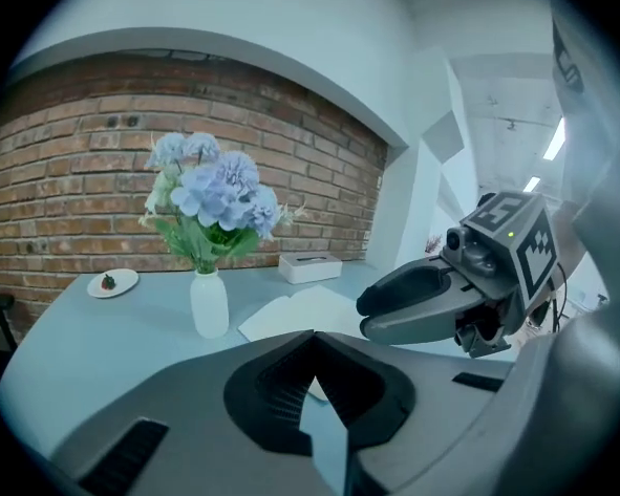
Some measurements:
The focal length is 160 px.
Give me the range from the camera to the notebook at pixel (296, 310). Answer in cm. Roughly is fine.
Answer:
approximately 36 cm
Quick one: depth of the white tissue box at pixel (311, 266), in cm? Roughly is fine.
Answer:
approximately 50 cm
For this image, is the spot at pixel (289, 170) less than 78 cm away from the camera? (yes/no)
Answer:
yes
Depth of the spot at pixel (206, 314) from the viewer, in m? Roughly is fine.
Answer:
approximately 0.22 m
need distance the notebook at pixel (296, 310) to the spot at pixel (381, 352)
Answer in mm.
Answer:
approximately 313 mm
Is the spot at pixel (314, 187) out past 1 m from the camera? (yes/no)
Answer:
no
